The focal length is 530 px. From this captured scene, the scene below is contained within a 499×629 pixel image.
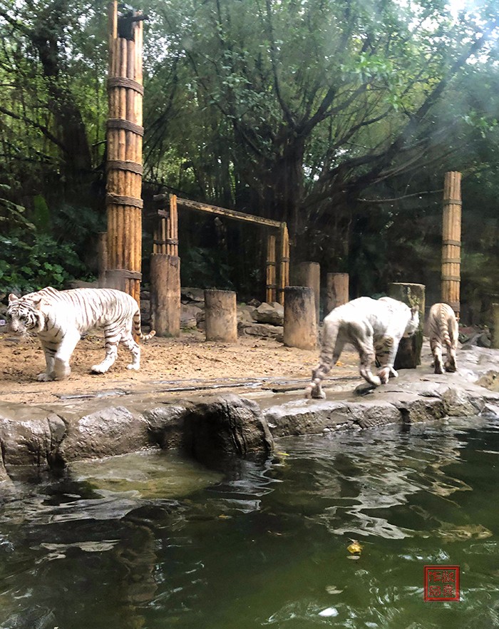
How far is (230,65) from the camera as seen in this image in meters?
10.8

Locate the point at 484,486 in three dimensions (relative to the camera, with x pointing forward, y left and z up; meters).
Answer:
(3.26, -1.45, -1.06)

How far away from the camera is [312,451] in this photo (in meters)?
3.90

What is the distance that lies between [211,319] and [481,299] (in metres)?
9.42

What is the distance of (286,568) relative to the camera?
218cm

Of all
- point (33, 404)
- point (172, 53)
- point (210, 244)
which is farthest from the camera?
point (210, 244)

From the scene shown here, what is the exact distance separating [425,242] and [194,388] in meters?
12.0

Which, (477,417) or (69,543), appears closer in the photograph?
(69,543)

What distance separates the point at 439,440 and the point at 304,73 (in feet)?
31.7

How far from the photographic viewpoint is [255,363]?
21.8 ft

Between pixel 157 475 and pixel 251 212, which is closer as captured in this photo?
pixel 157 475

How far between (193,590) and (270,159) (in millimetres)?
12029

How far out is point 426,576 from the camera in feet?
6.98

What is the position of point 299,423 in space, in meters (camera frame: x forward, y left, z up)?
(4.33, -0.41, -0.90)

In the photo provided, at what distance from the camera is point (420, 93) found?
12.4 meters

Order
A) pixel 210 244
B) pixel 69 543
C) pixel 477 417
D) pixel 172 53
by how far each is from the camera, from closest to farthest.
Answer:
pixel 69 543, pixel 477 417, pixel 172 53, pixel 210 244

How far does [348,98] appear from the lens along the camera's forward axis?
38.7 feet

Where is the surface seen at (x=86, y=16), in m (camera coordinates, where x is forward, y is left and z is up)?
(11.94, 3.68, 6.74)

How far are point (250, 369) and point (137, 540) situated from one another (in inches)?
154

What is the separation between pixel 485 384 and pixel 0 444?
5.45 m

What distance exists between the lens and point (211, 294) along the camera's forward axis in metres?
8.27

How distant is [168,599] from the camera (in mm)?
1931

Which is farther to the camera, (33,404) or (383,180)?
(383,180)
